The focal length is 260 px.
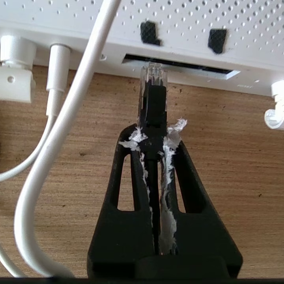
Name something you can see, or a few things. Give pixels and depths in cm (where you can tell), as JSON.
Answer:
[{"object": "router", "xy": [268, 43], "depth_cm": 12.8}, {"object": "ethernet cable", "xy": [153, 99]}]

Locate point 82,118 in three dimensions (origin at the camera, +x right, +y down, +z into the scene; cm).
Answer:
(-3.3, -1.3, 13.9)

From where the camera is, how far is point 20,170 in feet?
0.349

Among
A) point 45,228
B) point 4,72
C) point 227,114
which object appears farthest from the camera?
point 227,114

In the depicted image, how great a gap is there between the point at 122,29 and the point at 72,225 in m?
0.099

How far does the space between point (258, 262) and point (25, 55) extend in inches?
6.76

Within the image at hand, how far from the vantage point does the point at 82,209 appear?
134 mm

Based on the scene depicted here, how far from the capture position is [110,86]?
145 millimetres

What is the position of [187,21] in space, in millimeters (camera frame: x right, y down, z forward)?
(20, -55, 117)

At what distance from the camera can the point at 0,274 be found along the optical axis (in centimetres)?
12.1

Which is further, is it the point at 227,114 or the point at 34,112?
the point at 227,114

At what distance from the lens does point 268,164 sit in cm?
16.7

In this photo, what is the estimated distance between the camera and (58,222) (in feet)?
0.427

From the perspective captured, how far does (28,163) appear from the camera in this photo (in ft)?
0.350

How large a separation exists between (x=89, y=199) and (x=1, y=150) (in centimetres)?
5.2

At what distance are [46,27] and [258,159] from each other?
0.465 feet

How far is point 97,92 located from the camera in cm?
14.2

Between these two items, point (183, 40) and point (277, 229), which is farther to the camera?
point (277, 229)
